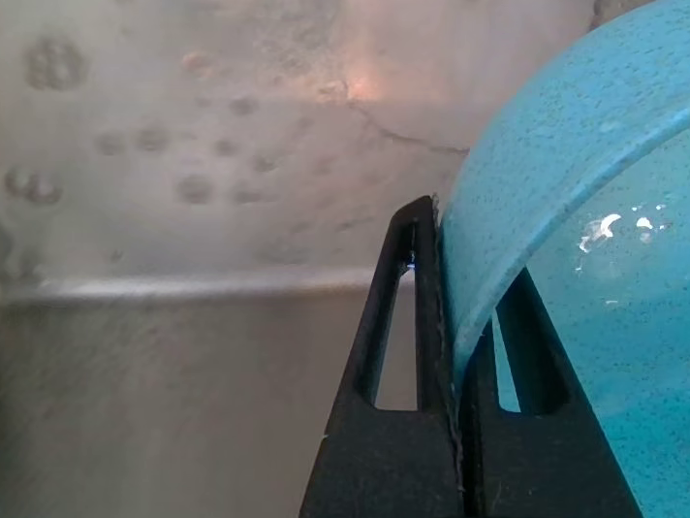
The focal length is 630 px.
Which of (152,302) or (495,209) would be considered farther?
(152,302)

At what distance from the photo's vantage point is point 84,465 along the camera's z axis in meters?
0.28

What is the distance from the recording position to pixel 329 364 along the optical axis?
359 mm

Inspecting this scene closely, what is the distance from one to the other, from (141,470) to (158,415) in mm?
34

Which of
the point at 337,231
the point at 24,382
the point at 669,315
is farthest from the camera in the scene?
the point at 337,231

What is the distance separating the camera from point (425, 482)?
0.07m

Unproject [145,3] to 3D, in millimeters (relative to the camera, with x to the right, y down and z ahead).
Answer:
(-109, -141, 352)

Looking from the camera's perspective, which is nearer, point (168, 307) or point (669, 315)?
point (669, 315)

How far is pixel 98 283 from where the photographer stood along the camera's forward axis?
38.6 centimetres

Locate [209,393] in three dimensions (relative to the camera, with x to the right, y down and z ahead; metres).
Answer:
(-0.069, 0.069, 0.330)

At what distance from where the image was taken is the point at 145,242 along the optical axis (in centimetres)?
39.1

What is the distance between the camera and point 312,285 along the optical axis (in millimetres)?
403

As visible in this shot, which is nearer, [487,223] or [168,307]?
[487,223]

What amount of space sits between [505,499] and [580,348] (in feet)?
0.30

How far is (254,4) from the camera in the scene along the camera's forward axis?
367 mm

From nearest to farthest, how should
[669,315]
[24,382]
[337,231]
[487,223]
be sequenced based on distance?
[487,223] → [669,315] → [24,382] → [337,231]

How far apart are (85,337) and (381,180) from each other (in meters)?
0.20

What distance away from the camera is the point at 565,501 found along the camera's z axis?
0.07m

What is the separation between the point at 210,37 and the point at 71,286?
168 millimetres

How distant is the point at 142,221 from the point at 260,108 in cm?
9.9

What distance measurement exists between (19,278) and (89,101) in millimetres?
110

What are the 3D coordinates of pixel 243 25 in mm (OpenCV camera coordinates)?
(-58, -136, 369)

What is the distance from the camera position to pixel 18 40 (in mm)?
343
